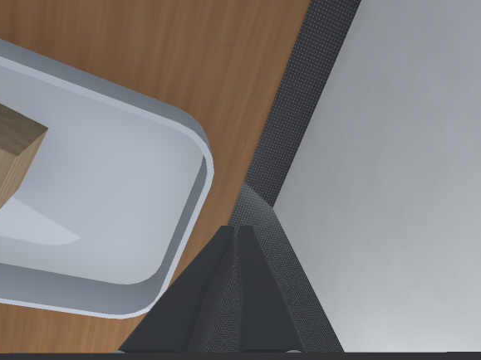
> what's the side-to-side gap from the fingers to point [282, 28]
(a) right: 2.8 cm
(b) left: 2.8 cm
a
> Compute the x-y correction (tool frame, no approach) needed to point the gripper at point [248, 129].
(a) right: 0.4 cm and down: 5.2 cm
(b) right: 0.4 cm and up: 5.2 cm
b
> The gripper needs to line up with point [27, 223]; what side-to-side move does that take?
(a) right: 16.8 cm
(b) left: 16.8 cm
b
